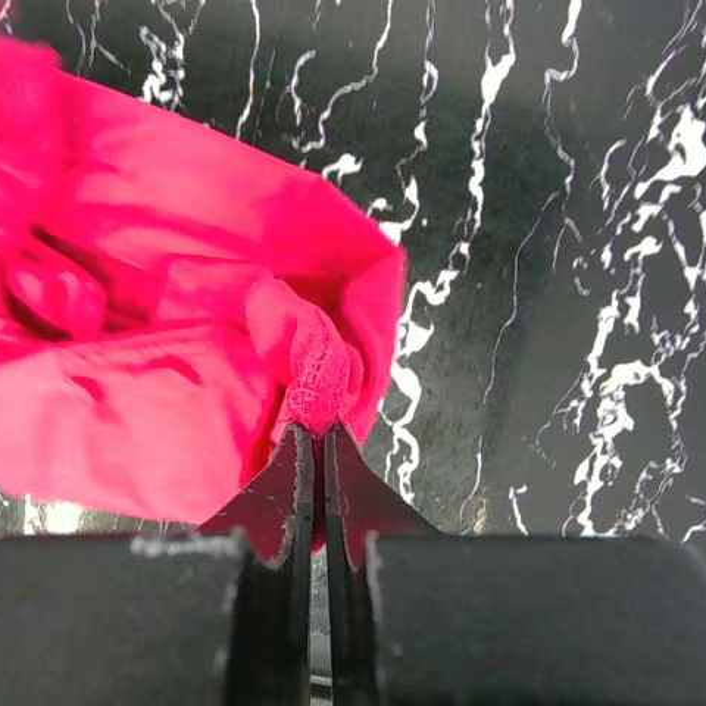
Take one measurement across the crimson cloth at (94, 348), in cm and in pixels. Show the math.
Real size ~ 22.0 cm
Edges: (29, 493), (195, 124)
Apparent size = sqrt((195 - 29)**2 + (493 - 124)**2) = 405 px
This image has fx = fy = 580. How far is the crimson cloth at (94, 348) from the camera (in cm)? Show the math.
Depth = focal length * real size / apparent size = 580 * 22.0 / 405 = 31.5 cm
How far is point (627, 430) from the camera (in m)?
0.362
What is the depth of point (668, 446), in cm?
36.5
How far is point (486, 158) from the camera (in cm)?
33.6
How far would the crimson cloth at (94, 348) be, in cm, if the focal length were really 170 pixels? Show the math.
Depth = focal length * real size / apparent size = 170 * 22.0 / 405 = 9.2 cm
